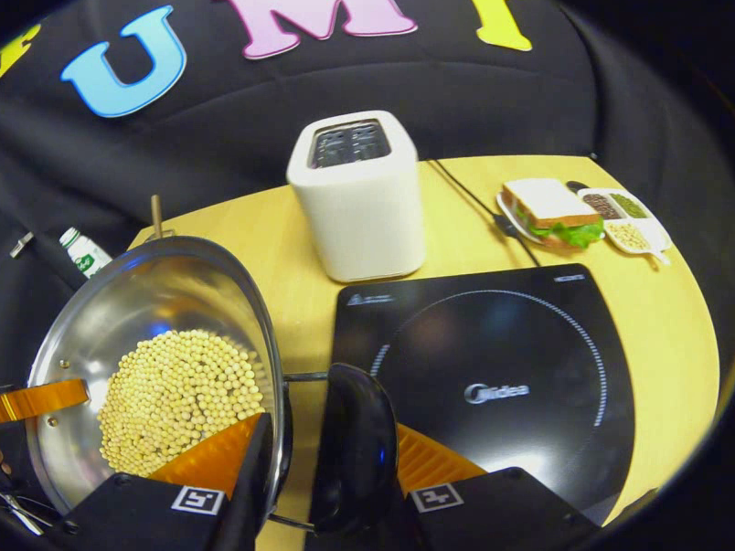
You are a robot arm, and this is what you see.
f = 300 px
Question: Where along the depth axis is the white toaster at (x=357, y=196), counting from the camera?
Answer: About 10.2 in

Question: Where along the depth axis is the surface at (x=253, y=445), counting from the camera?
Answer: About 3.5 in

Question: Where along the depth axis is the black cooktop at (x=495, y=383), counting from the camera?
Answer: About 7.7 in

Question: Where along the depth axis is the sandwich at (x=549, y=209), counting from the camera?
Answer: About 12.5 in

Question: Where along the depth axis is the pot at (x=129, y=319), counting from the camera?
Answer: About 7.9 in

Question: Where along the depth axis is the surface at (x=421, y=316), counting from the camera?
Answer: About 10.0 in

Question: What's the depth to the surface at (x=307, y=70)?
Answer: About 18.0 in

